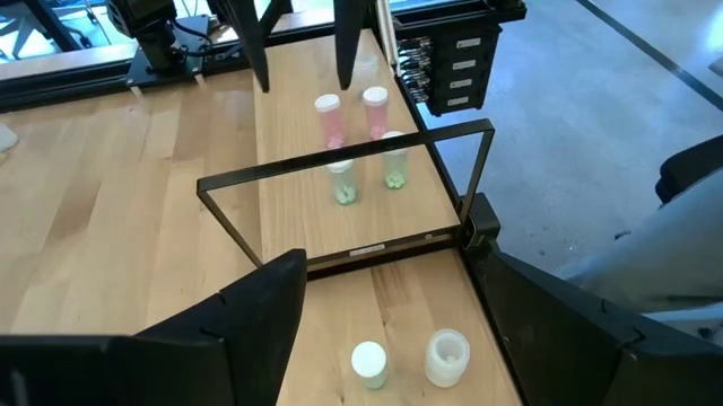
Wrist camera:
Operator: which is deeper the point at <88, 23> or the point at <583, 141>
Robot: The more distant is the point at <88, 23>.
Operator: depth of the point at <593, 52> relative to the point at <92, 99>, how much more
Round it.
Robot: It's 1.4 metres deeper.
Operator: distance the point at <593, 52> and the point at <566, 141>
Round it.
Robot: My estimate is 0.8 metres.
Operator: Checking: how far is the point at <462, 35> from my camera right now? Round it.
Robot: Close to 0.7 metres.
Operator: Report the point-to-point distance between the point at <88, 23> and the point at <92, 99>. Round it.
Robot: About 2.7 metres, straight-line.
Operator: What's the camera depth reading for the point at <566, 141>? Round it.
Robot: It's about 1.6 metres away.
